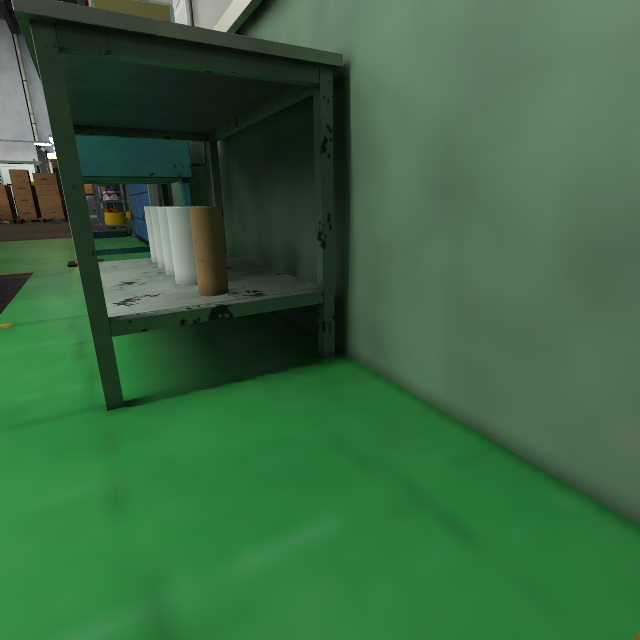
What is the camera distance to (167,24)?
2.679 ft

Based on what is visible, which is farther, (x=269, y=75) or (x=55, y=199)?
(x=55, y=199)

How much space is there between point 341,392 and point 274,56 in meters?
0.85

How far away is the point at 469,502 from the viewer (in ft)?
2.15

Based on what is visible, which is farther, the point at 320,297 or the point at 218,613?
the point at 320,297

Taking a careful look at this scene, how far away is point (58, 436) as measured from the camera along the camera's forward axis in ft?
2.83

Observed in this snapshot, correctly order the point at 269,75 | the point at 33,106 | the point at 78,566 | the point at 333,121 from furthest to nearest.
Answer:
the point at 33,106
the point at 333,121
the point at 269,75
the point at 78,566

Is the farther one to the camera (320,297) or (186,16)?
(186,16)

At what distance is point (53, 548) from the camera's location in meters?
0.58

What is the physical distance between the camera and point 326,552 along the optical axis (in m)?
0.57

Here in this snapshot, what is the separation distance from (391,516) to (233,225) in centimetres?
177.1

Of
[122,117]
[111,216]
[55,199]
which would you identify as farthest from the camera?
[55,199]

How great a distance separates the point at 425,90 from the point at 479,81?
0.14 metres

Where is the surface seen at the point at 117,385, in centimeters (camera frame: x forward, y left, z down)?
(96.2, 49.7, 16.1)

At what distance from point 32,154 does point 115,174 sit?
21.20 meters

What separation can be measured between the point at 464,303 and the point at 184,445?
661 millimetres

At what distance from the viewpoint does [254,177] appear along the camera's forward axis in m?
1.73

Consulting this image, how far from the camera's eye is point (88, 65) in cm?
98.0

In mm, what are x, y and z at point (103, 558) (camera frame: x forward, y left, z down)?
(564, 311, 343)

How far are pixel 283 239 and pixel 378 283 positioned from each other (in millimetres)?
621

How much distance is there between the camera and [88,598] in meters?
0.51

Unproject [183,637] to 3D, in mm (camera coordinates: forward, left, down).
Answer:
(459, 160, 372)

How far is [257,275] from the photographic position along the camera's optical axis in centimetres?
145.3
